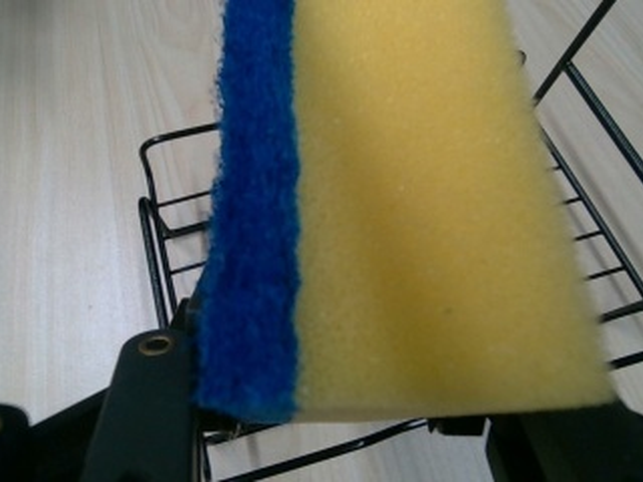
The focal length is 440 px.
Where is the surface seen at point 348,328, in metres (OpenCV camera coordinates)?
(0.004, 0.012, 0.062)

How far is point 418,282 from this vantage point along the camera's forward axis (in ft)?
0.210

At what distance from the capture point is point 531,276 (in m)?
0.065

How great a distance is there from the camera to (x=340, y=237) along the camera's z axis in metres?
0.065

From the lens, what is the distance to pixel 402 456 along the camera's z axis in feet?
0.635

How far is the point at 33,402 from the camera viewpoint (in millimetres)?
195

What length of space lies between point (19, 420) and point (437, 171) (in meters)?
0.072

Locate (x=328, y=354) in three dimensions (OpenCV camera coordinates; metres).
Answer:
(0.001, 0.016, 0.061)

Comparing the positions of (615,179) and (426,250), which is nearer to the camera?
(426,250)

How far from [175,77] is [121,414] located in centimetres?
26.3

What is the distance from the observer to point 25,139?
255 millimetres

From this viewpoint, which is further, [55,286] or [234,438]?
[55,286]

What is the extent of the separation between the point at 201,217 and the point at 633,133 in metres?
0.249

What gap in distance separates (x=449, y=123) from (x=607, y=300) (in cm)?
20.1

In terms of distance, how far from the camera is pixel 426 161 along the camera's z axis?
69 millimetres

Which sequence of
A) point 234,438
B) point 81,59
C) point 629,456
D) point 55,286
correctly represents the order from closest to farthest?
point 629,456
point 234,438
point 55,286
point 81,59

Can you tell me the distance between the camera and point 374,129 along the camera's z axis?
0.070 meters

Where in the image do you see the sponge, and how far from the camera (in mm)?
(418, 223), 66 mm
